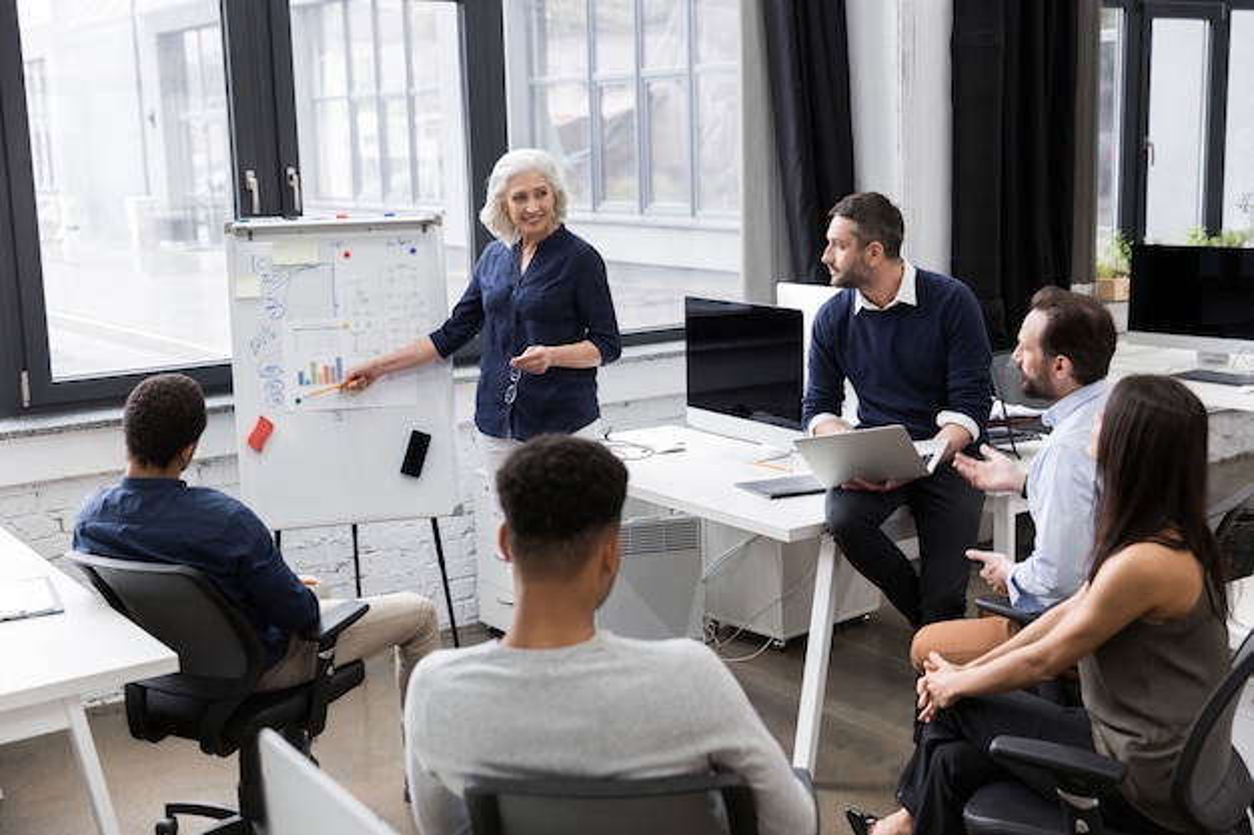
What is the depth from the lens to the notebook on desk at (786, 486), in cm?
372.2
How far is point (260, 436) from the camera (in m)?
3.96
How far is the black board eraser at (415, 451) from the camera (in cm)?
406.2
